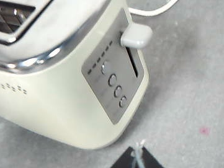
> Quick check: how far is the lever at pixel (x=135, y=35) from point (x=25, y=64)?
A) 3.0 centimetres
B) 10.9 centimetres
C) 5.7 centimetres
B) 10.9 centimetres
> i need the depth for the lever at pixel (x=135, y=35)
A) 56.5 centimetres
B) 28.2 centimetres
B) 28.2 centimetres
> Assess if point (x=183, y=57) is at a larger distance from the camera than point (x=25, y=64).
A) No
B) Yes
B) Yes
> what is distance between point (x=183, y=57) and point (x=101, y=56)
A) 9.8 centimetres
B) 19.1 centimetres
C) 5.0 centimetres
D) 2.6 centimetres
B) 19.1 centimetres
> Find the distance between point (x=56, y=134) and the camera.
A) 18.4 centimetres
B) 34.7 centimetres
B) 34.7 centimetres
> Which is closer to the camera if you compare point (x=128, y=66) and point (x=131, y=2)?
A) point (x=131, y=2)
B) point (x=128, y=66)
B) point (x=128, y=66)
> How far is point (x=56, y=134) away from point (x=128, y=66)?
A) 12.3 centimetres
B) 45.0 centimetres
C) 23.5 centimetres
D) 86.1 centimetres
A) 12.3 centimetres
